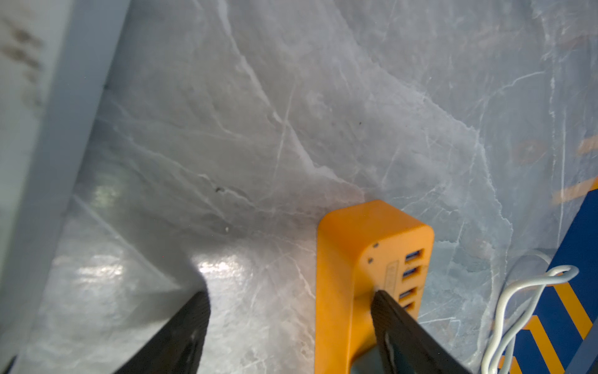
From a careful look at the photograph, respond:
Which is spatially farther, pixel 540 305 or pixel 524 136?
pixel 540 305

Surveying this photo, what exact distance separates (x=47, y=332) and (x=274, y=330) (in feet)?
0.311

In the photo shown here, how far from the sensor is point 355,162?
11.0 cm

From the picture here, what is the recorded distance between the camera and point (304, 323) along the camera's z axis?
12.9 centimetres

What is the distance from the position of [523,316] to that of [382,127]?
42.6 cm

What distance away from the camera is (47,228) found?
0.067 meters

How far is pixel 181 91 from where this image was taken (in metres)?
0.072

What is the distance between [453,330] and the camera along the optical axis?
0.227 m

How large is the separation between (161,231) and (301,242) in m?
0.064

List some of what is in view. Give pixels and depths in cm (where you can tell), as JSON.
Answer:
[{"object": "grey marble-patterned floor", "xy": [291, 113], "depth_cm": 8.9}, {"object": "orange plastic power strip", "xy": [343, 259], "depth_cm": 9.1}, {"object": "thin white cable", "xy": [498, 314]}]

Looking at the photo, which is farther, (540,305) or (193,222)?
(540,305)

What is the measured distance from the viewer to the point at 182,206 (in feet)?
0.269

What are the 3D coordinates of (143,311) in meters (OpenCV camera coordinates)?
(-0.062, 0.050, 0.087)

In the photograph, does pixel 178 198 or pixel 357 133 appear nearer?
pixel 178 198

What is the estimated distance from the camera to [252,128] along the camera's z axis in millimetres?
85

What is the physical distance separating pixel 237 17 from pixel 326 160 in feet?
0.209

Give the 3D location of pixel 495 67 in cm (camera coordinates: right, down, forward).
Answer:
(13.1, -7.0, 13.5)

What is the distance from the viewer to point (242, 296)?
0.105 meters
